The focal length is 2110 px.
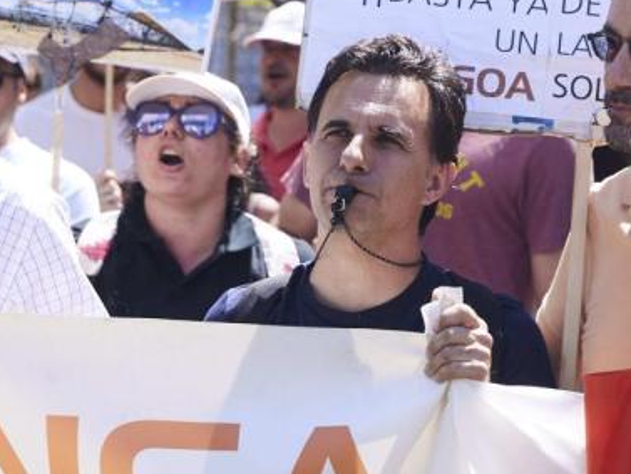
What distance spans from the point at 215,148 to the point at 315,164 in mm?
1987

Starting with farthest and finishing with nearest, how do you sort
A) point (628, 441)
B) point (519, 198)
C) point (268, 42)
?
point (268, 42) → point (519, 198) → point (628, 441)

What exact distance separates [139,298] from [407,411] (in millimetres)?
2056

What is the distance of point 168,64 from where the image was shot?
237 inches

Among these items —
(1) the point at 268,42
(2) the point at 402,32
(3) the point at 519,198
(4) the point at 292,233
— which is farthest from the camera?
(1) the point at 268,42

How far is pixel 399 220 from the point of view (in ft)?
12.5

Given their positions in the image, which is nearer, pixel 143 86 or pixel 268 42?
pixel 143 86

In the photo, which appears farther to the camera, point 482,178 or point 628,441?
point 482,178

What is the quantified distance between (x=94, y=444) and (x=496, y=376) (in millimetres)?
736

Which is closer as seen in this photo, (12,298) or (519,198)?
(12,298)

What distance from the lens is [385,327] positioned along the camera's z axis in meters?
3.84

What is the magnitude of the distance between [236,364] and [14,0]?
8.49 ft

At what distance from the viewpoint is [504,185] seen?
5462 mm

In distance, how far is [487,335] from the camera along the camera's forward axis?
3647 mm

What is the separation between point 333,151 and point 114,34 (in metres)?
2.32

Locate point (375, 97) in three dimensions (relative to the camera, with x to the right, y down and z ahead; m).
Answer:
(0.11, -0.26, 3.89)

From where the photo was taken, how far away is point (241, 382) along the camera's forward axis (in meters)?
3.80

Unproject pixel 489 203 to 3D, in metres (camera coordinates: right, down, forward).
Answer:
(0.45, -0.09, 5.45)

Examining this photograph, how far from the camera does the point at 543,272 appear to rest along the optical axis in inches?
214

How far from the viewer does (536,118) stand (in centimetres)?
422

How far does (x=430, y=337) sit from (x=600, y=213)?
0.47 m

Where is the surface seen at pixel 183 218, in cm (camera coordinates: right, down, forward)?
(-36, -5, 582)

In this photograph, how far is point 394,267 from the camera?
12.7ft
